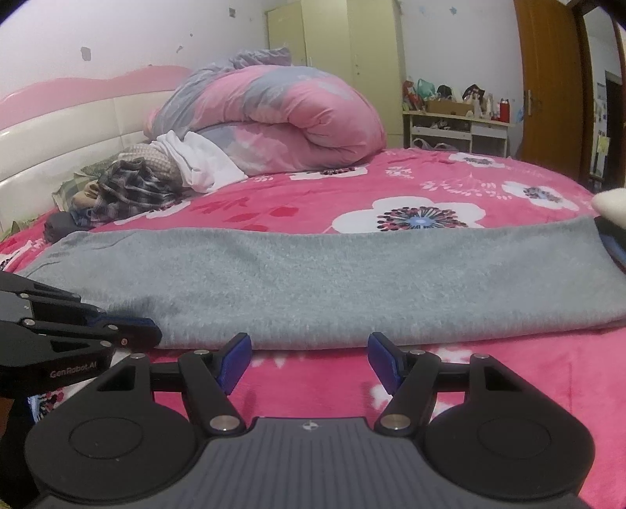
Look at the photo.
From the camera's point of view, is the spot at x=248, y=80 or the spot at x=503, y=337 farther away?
Seen from the camera, of the spot at x=503, y=337 and the spot at x=248, y=80 the further one is the spot at x=248, y=80.
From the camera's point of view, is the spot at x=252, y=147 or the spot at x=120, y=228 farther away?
Seen from the camera, of the spot at x=120, y=228 and the spot at x=252, y=147 the further one is the spot at x=252, y=147.
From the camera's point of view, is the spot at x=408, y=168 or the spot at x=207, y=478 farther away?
Seen from the camera, of the spot at x=207, y=478 and the spot at x=408, y=168 the further one is the spot at x=408, y=168.
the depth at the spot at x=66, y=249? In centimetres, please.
The distance between the lens and the spot at x=66, y=249 is 36.6 cm.
